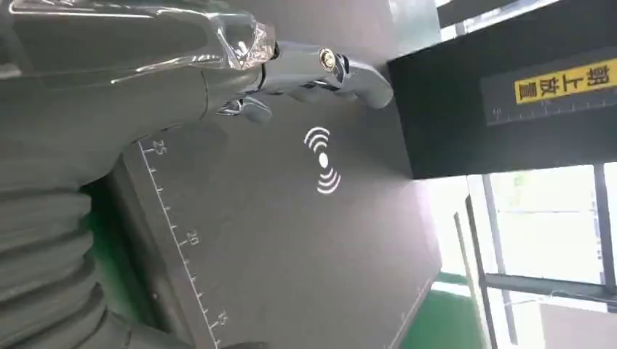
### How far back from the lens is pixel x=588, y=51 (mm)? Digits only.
235

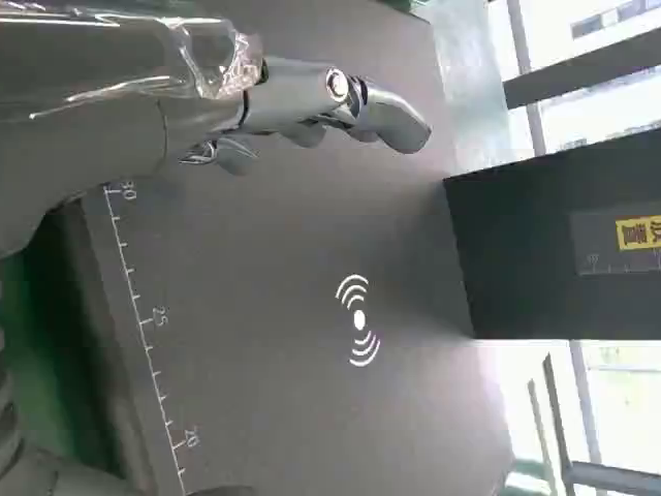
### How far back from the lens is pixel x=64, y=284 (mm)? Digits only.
140

